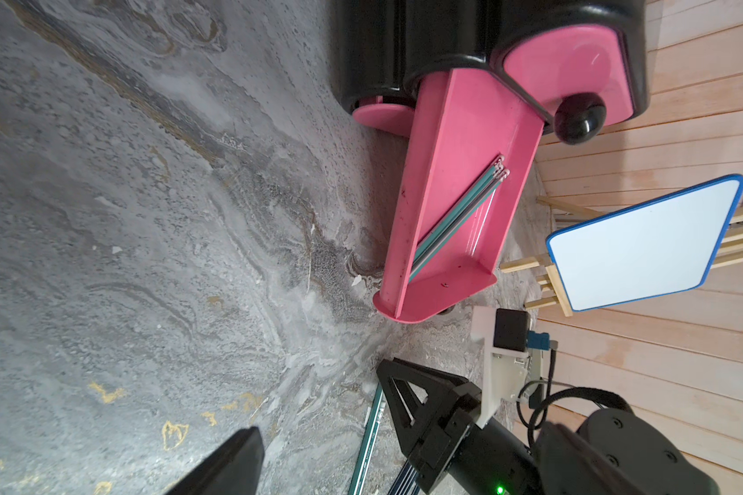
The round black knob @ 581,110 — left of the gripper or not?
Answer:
no
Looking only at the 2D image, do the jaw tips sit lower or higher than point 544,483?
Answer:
higher
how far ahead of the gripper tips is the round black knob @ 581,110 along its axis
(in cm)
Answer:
14.7 centimetres
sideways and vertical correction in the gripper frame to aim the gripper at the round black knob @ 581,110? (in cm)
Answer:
11.6 centimetres right, 8.8 centimetres up
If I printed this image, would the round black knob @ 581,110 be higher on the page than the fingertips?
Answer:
yes
